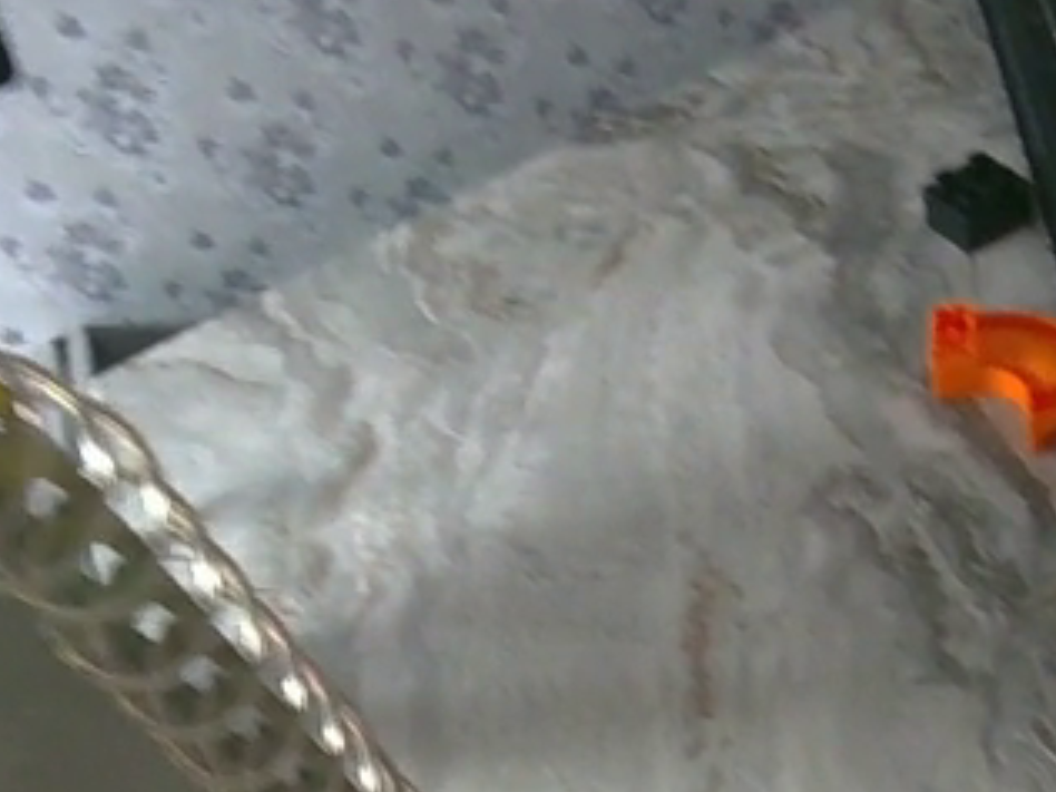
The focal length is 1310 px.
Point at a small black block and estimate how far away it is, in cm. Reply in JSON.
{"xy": [977, 198], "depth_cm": 53.1}
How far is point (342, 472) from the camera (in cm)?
56.7
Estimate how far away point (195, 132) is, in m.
0.678
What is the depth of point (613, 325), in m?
0.575
